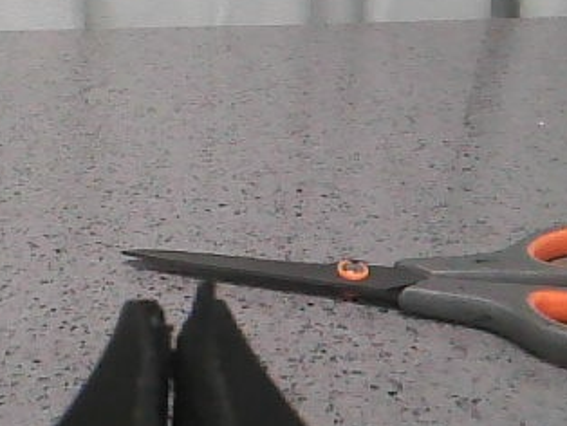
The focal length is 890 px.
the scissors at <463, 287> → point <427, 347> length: 24 mm.
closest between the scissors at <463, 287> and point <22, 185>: The scissors at <463, 287>.
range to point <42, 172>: 386 mm.
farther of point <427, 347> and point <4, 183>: Point <4, 183>.
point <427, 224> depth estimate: 367 mm.
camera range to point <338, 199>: 381 mm.
